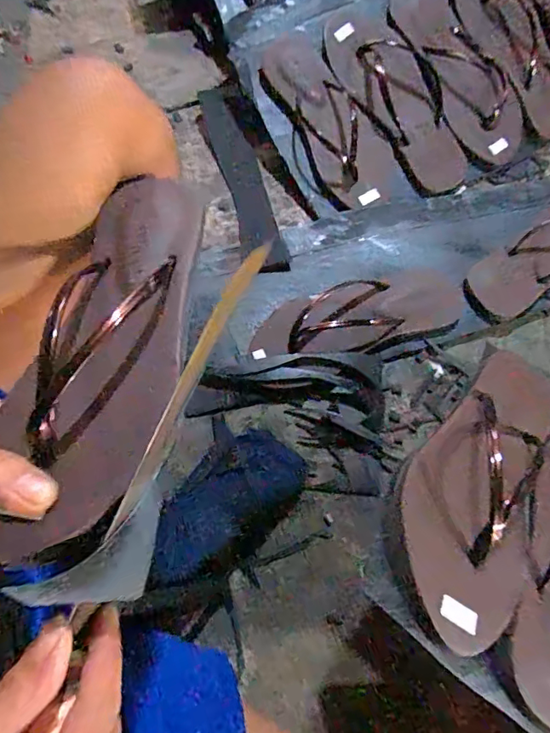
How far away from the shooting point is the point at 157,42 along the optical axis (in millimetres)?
693

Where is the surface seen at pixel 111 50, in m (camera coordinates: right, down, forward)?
(-0.229, -0.445, 0.710)

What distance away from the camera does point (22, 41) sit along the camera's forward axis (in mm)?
696

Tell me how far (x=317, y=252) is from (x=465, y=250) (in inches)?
6.67

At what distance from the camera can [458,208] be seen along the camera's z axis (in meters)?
0.62

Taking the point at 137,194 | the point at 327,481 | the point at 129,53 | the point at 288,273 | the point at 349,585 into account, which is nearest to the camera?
the point at 137,194

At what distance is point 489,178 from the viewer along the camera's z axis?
0.64 meters

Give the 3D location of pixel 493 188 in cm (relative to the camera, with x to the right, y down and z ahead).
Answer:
(26.8, -22.0, 63.7)

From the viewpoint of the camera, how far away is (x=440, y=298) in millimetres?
567

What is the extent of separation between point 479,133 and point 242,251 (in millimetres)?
330

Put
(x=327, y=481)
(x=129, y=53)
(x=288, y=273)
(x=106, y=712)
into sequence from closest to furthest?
(x=106, y=712) < (x=327, y=481) < (x=288, y=273) < (x=129, y=53)

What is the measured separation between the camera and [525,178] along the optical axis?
25.51 inches

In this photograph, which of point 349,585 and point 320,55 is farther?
point 320,55

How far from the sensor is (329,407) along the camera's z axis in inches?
21.75

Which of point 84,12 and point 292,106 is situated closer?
point 292,106

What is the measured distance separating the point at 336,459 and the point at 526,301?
274 mm

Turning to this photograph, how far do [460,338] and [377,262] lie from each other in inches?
4.91

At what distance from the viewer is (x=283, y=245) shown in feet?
1.99

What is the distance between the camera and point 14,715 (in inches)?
8.24

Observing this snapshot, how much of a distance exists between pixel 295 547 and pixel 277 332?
217 millimetres

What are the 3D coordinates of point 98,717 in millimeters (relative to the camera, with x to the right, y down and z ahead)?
(-74, 146, 219)

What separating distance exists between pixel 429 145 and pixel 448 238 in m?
0.13
